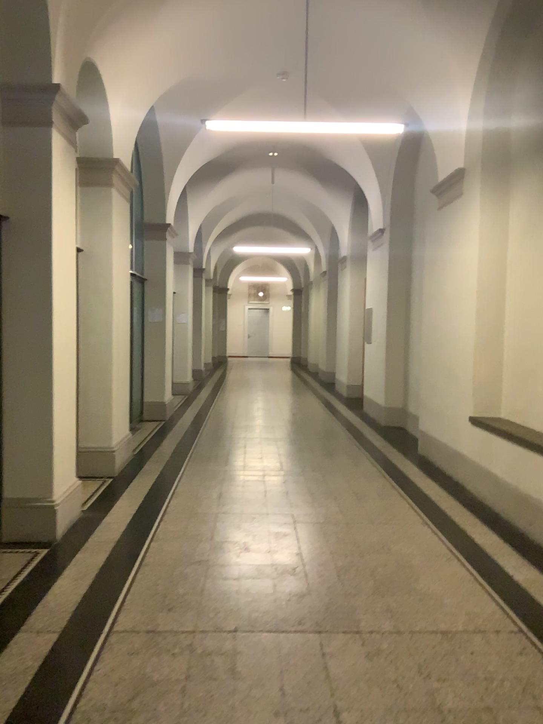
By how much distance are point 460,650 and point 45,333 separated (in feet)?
10.3

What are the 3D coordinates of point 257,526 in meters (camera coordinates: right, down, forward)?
(-0.09, 1.24, 4.32)

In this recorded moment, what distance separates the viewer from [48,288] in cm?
409

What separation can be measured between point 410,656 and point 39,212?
11.3 ft

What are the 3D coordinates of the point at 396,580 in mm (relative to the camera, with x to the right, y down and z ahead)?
(729, 1310, 3488)

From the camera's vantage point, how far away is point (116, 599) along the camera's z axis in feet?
10.4

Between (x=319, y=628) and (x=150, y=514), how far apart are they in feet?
6.47

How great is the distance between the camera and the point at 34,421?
412cm

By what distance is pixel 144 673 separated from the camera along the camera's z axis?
253cm

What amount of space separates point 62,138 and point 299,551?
126 inches

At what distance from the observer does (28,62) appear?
3.95 meters

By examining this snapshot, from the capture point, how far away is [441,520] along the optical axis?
450 centimetres

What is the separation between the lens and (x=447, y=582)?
3.47 m

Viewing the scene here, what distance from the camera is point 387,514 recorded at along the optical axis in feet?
15.2

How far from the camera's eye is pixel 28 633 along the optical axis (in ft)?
9.21

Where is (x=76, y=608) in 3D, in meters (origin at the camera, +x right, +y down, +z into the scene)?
(-0.99, 1.30, 3.07)

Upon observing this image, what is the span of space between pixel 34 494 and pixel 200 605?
1.66 meters
